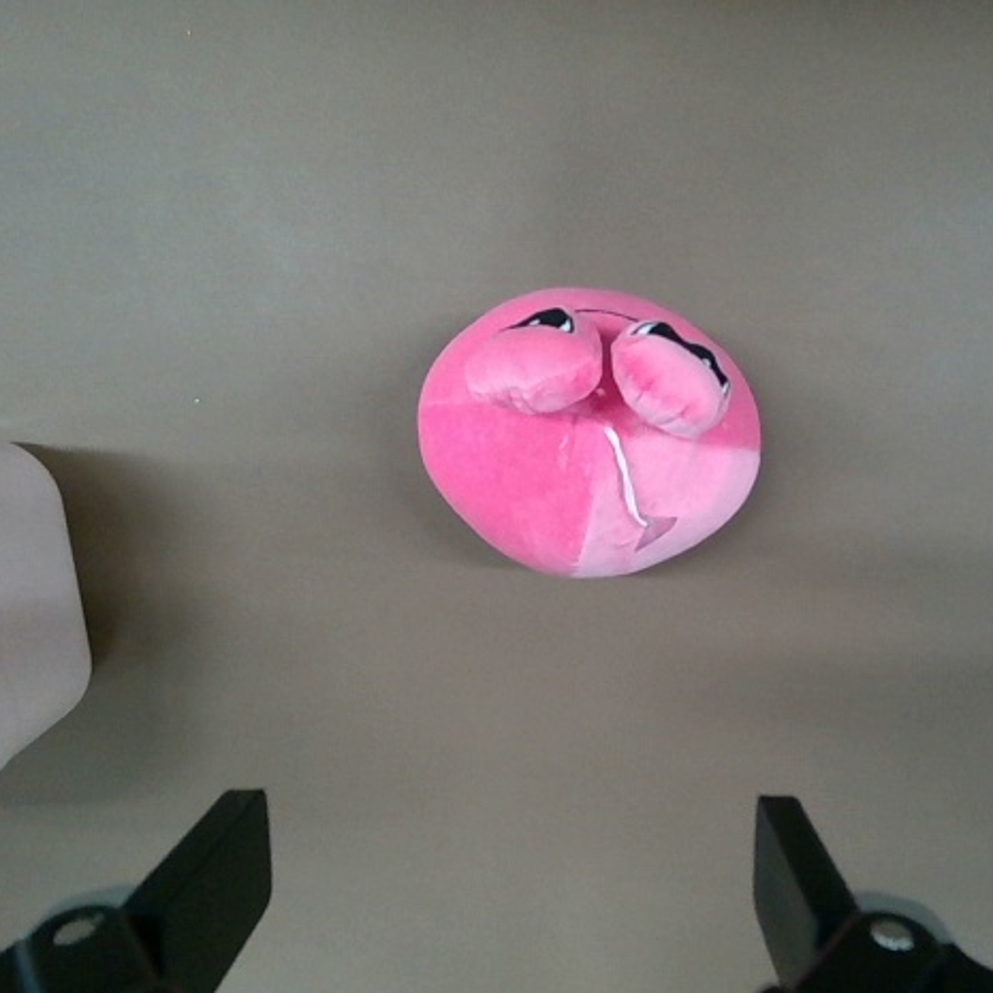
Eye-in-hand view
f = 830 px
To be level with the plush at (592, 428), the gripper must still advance 22.7 cm.
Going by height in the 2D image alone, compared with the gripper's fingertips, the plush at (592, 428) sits higher.
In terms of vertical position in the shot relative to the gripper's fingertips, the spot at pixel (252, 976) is further down.
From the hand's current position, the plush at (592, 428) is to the right.
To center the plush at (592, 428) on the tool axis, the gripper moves 2.1 cm right and 7.4 cm up.
